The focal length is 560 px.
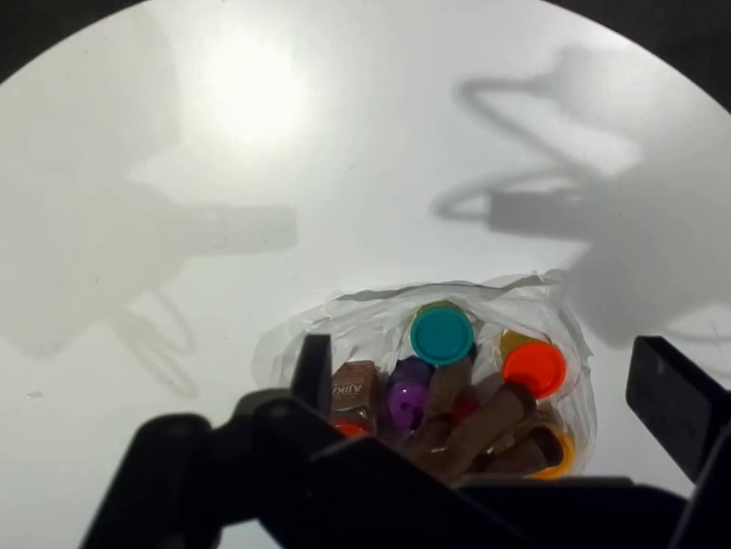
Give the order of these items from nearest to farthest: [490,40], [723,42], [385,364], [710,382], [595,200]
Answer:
[710,382], [490,40], [595,200], [385,364], [723,42]

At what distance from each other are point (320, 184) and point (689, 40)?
3.636 feet

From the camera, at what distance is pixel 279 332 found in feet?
1.702

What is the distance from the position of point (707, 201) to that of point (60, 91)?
541 millimetres

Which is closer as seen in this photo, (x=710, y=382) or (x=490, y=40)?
(x=710, y=382)

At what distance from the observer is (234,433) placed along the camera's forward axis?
115 mm

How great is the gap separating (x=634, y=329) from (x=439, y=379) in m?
0.189

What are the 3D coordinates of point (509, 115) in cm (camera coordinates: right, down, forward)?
(11.5, -12.8, 44.7)

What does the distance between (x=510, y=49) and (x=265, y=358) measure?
341 mm

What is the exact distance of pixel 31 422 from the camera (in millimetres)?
565

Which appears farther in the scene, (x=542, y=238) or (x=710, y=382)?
(x=542, y=238)

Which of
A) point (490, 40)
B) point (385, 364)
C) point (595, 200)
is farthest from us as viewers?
point (385, 364)

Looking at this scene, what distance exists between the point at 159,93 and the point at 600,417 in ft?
1.600

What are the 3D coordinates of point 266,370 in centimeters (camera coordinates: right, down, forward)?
(-9.4, 9.2, 53.1)

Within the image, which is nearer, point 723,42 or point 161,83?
point 161,83

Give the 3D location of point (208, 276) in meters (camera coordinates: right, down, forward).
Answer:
(-0.141, 0.002, 0.505)

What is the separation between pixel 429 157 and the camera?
46.1 cm

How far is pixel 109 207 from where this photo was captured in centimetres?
49.2

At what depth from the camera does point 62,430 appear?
0.566 m

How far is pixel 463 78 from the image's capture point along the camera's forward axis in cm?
44.1

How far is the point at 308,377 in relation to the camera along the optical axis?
0.430 feet

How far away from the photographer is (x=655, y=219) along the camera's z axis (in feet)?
1.527

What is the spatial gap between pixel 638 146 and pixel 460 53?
0.162 metres
